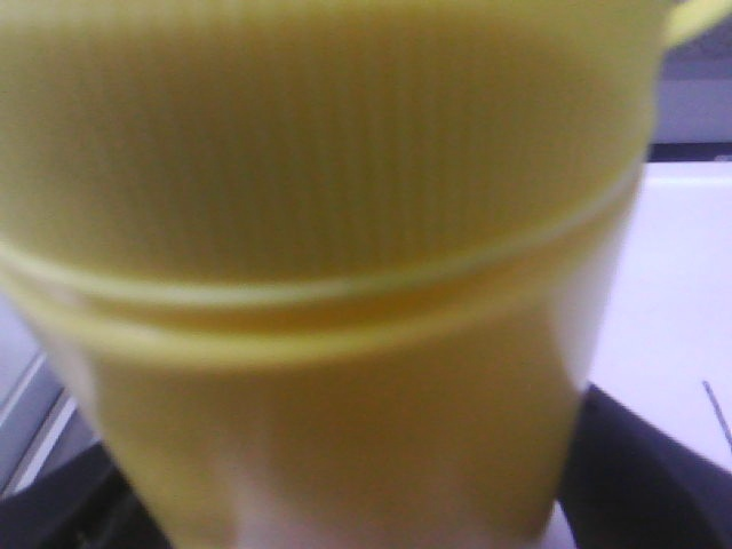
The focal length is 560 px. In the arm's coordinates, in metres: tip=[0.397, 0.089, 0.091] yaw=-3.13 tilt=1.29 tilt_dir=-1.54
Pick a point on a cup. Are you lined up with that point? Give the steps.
Cup: at (311, 233)
Spot straight below the gripper: (377, 415)
Offset right in the picture ≈ -0.007 m
Offset up in the picture ≈ 0.002 m
Picture right, in the arm's axes = (cos(yaw), sin(yaw)) = (cos(-3.13), sin(-3.13)) = (-1.000, -0.012)
Picture up, in the arm's axes = (-sin(yaw), cos(yaw)) = (0.012, -1.000)
Move = offset right × picture right + offset up × picture up = -0.007 × (-1.000, -0.012) + 0.002 × (0.012, -1.000) = (0.007, -0.002) m
Goal = tip + move = (0.397, 0.089) + (0.007, -0.002) = (0.404, 0.087) m
Distance to move = √(0.007² + (-0.002)²) = 0.007 m
Lined up (within 0.02 m)? 0.007 < 0.02, so yes
